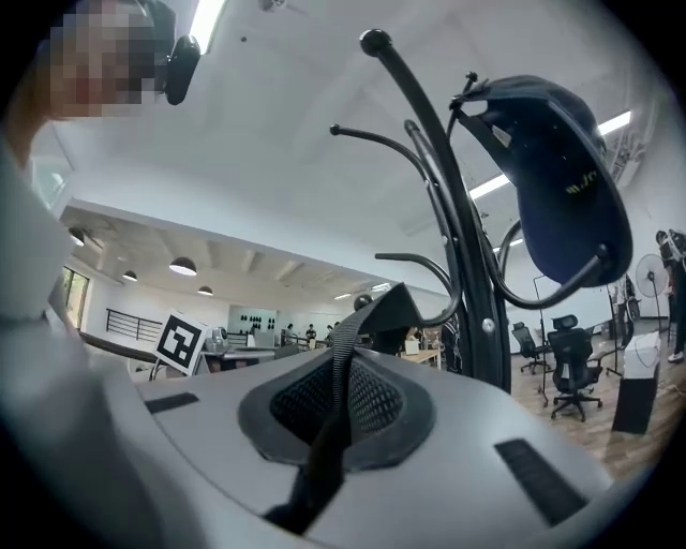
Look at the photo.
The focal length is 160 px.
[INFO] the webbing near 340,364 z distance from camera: 0.3 feet
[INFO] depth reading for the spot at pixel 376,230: 9.7 feet
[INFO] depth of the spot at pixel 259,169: 5.9 feet
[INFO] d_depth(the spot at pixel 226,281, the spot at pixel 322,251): 9.8 feet
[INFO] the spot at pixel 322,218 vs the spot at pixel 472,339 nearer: the spot at pixel 472,339
